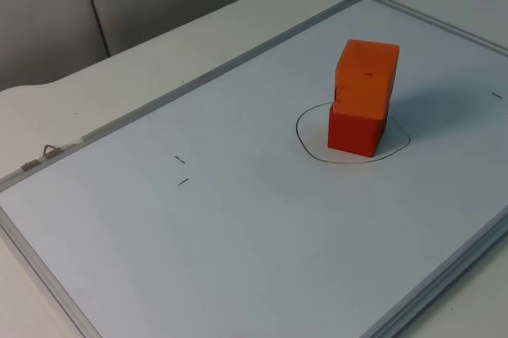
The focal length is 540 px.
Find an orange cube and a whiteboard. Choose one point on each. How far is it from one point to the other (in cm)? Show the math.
Orange cube: pixel (366, 70), depth ≈ 49.1 cm
Whiteboard: pixel (185, 233), depth ≈ 51.2 cm
Gap across the image ≈ 22.3 cm
Depth gap = 51.2 - 49.1 = 2.1 cm
Straight-line distance = √(gap across the image² + depth gap²) = √(22.3² + 2.1²) = 22.4 cm
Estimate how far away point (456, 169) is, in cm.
54.9
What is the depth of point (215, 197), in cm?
54.1
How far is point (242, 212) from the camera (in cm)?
52.6
